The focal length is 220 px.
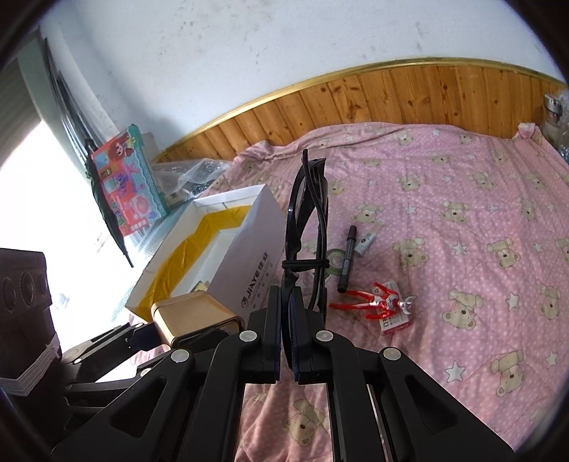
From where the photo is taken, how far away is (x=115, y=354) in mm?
106

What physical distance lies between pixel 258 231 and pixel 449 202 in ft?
1.19

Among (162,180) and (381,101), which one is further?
(162,180)

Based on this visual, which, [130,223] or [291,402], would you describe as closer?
[291,402]

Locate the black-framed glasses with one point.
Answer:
(306, 220)

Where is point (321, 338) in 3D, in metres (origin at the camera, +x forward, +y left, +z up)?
(0.078, -0.016, -0.040)

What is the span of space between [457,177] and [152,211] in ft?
3.75

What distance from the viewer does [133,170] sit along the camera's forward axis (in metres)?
0.83

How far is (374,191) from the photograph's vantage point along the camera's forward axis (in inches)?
17.14

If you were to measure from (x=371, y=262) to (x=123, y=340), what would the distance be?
0.34 metres

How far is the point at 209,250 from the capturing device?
54.4 cm

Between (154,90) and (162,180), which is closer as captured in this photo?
(154,90)

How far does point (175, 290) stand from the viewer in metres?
0.45

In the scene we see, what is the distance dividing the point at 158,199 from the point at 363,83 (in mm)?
947

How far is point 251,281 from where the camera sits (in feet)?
1.14

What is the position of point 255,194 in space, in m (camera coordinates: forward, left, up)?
(0.423, 0.051, 0.079)

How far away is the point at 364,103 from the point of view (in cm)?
50.3

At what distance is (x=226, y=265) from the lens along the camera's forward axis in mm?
301
